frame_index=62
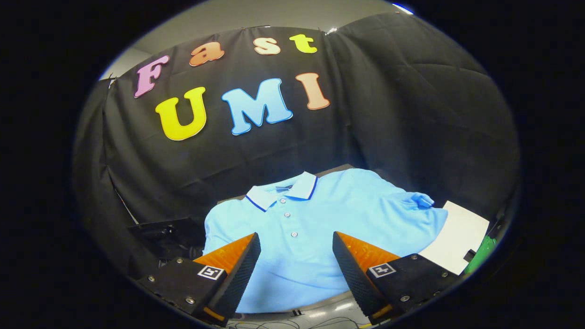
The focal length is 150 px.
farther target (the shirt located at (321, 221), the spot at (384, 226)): shirt located at (321, 221)
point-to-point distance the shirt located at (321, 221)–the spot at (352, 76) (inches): 40.7
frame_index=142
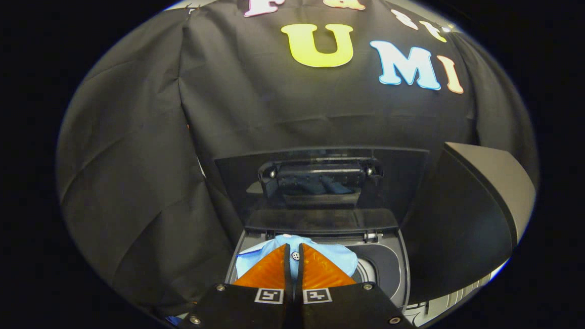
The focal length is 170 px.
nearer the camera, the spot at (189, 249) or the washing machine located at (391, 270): washing machine located at (391, 270)
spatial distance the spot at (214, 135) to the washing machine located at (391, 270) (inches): 29.9
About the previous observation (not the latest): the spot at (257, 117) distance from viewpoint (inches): 31.6
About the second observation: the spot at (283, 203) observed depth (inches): 11.3
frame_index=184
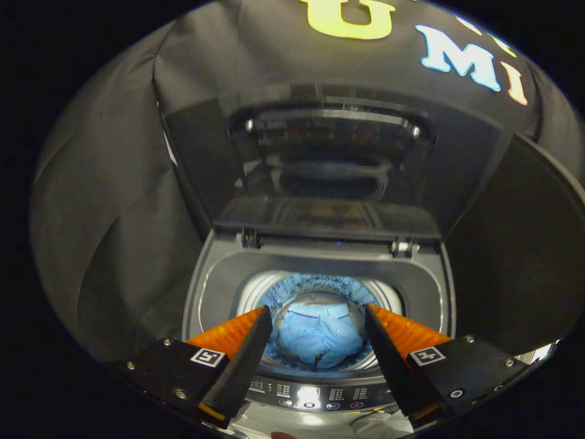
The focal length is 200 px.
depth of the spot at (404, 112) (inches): 4.9
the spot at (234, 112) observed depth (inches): 6.1
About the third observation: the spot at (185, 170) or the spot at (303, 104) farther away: spot at (185, 170)
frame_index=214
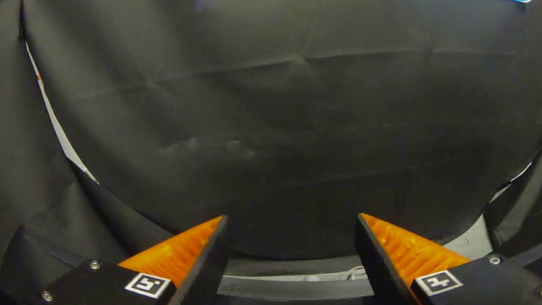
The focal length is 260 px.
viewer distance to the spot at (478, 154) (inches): 25.3
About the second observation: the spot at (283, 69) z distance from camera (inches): 23.1
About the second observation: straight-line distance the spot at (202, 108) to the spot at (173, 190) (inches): 14.5
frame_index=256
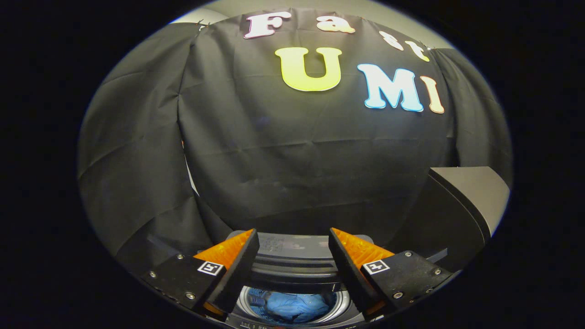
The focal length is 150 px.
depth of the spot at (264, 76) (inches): 20.8
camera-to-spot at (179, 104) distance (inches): 16.4
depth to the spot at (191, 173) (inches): 22.2
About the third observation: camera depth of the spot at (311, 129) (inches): 6.2
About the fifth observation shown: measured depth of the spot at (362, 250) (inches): 3.7
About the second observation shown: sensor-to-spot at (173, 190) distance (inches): 19.6
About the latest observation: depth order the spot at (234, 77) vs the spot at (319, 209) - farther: spot at (319, 209)
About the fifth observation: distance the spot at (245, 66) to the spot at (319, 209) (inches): 34.8
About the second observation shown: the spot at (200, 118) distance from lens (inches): 22.0
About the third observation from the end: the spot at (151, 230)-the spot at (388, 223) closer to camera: spot at (388, 223)
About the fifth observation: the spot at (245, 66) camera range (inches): 18.8
